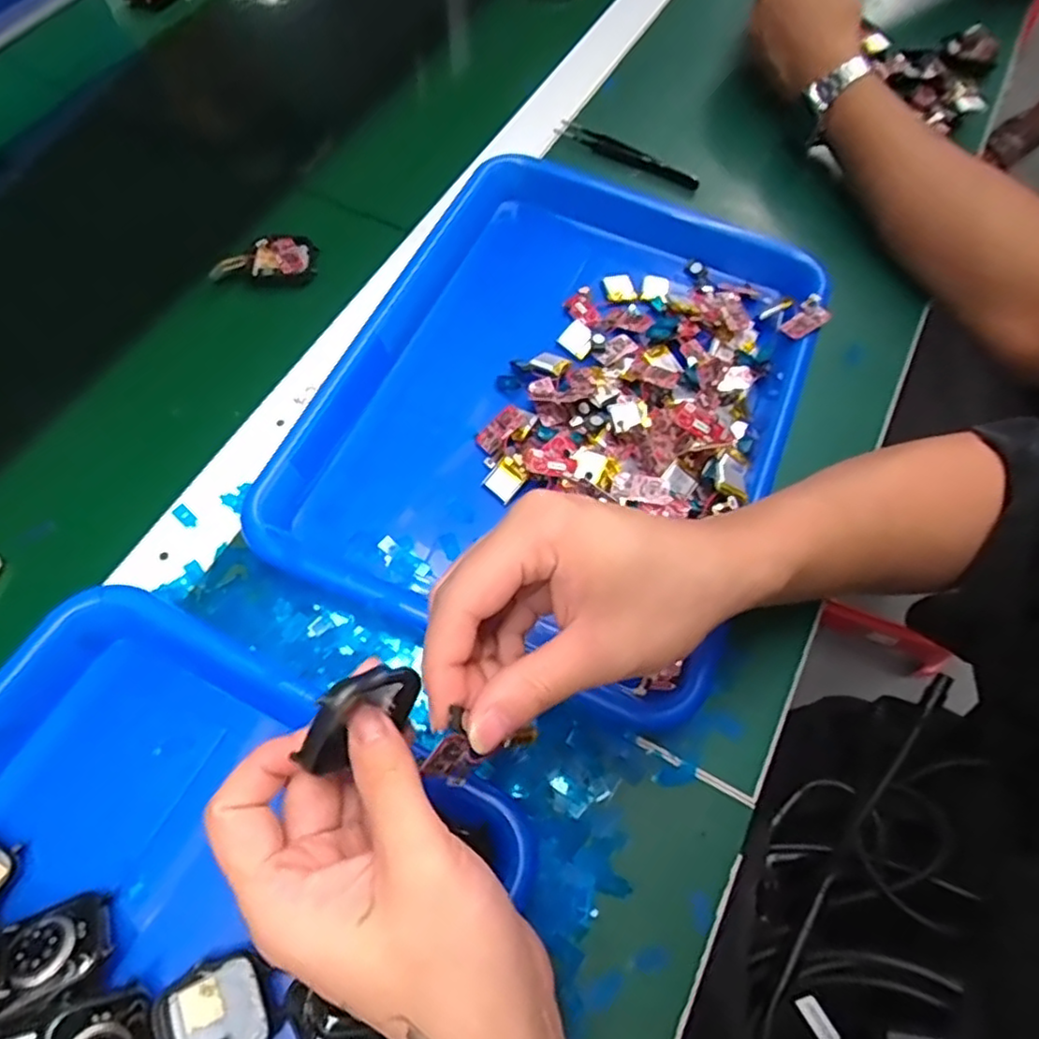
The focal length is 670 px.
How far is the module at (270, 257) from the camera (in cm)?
44.9
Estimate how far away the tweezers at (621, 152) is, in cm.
52.1
